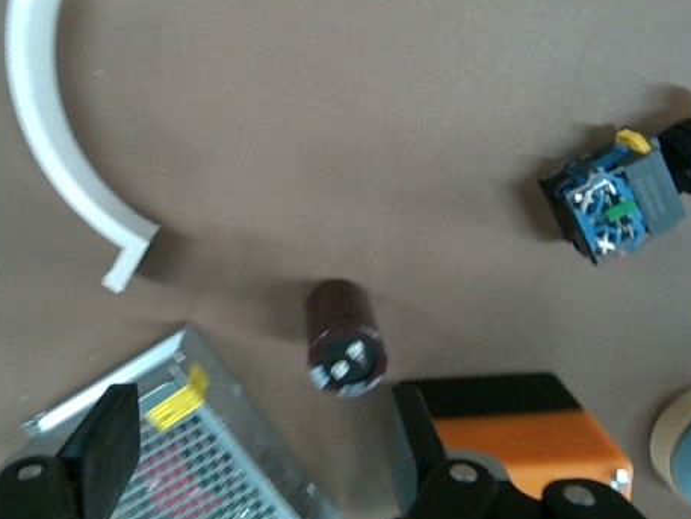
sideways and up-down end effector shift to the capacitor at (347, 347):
Right 1.1 inches, up 0.4 inches
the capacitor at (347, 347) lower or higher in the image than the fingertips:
Higher
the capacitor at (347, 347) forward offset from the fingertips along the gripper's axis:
1.7 inches
